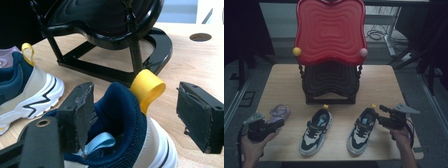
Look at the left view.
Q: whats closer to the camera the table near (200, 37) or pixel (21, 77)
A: It's pixel (21, 77).
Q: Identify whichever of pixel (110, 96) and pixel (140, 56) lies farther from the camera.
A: My answer is pixel (140, 56).
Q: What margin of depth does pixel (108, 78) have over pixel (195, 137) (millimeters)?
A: Around 225 millimeters deeper.
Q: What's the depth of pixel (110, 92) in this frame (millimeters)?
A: Somewhere near 136 millimeters.
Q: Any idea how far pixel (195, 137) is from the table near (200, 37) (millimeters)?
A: About 357 millimeters.
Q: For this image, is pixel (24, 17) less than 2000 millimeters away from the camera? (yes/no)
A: yes
